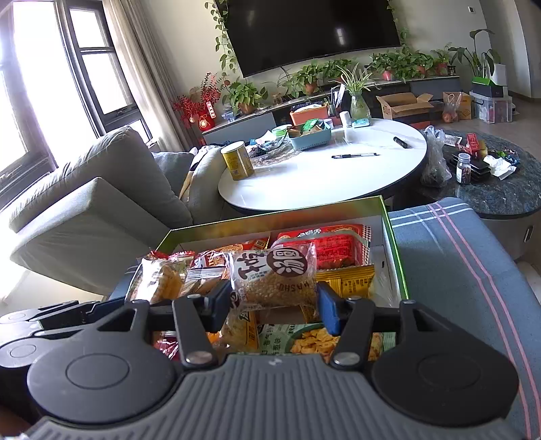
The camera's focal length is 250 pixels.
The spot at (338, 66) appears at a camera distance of 185 centimetres.
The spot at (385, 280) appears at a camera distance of 21 centimetres.
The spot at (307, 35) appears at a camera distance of 180 centimetres.
